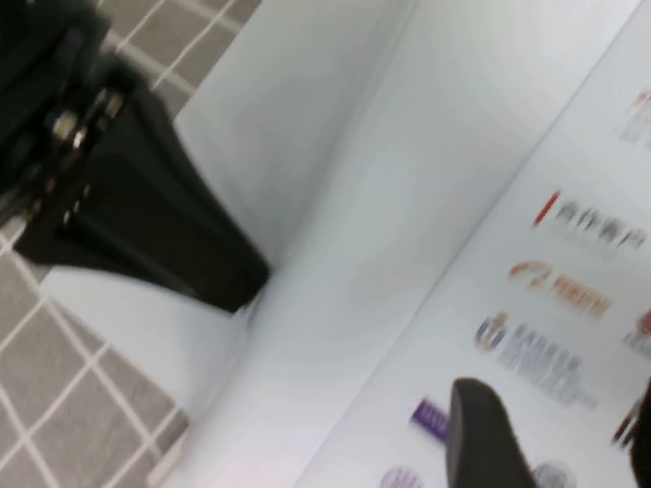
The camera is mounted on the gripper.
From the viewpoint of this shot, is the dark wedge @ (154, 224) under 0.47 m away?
Yes.

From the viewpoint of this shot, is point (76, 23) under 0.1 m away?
No.

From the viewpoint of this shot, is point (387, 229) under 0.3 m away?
Yes.

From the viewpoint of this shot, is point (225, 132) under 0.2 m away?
No.

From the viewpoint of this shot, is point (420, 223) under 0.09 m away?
No.

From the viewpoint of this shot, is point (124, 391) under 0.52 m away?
Yes.

